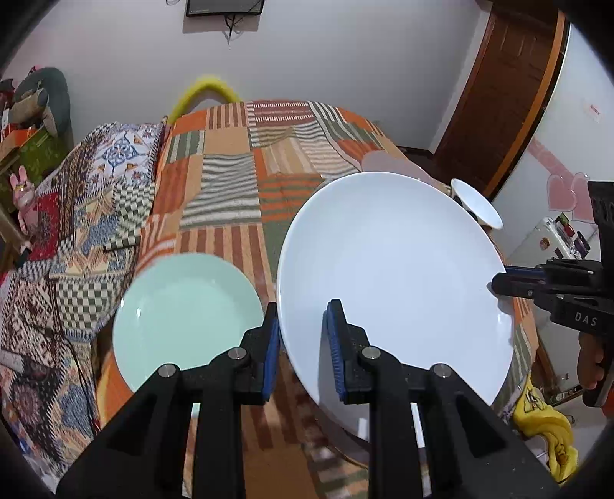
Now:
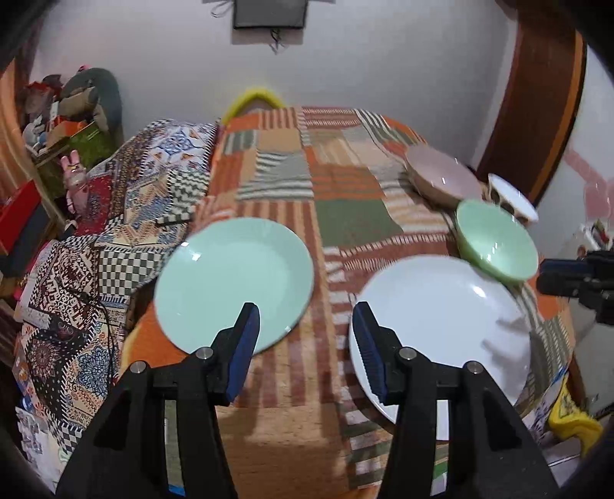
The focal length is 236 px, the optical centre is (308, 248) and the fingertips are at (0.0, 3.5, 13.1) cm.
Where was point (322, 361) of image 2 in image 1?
[281, 405]
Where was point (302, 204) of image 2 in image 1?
[249, 228]
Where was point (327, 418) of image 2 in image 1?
[295, 457]
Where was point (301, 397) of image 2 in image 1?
[268, 440]
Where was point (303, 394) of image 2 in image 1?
[269, 438]
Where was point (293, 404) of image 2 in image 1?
[262, 447]
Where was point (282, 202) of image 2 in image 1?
[228, 227]
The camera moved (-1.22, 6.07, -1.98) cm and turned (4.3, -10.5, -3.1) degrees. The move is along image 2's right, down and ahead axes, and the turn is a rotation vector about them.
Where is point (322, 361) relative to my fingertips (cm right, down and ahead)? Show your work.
In image 1: (281, 405)
Lens distortion: too large to triangulate
Estimated depth ≈ 19.1 cm
Right of the camera ≈ 1.2 cm
Down from the camera ≈ 9.9 cm
Offset = (right, down, depth) − fingertips = (1.2, 9.9, 19.1) − (0.0, 3.5, 13.1) = (1.2, 6.4, 6.0) cm
Between the fingers? no
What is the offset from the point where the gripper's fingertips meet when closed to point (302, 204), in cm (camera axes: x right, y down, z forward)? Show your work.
In image 1: (249, 228)
Lens distortion: small
With the camera's turn undone = (249, 228) rotated by (-4.3, 10.5, 3.1) degrees = (294, 244)
Parallax in y = 244 − 204 = 40 px
Pixels from centre = 244 − 248 = -4 px
Depth = (focal length × move down − pixels from centre × move ahead) ÷ parallax = (236 × 6.07 − (-4) × (-1.98)) ÷ 40 = (1432.52 − 7.92) ÷ 40 = 1424.6 ÷ 40 = 35.6 cm
Right of the camera ≈ -1.0 cm
Down from the camera ≈ -6.8 cm
Offset = (right, down, depth) − fingertips = (-1.0, -6.8, 35.6) − (0.0, 3.5, 13.1) = (-1.0, -10.3, 22.5) cm
Between the fingers? no
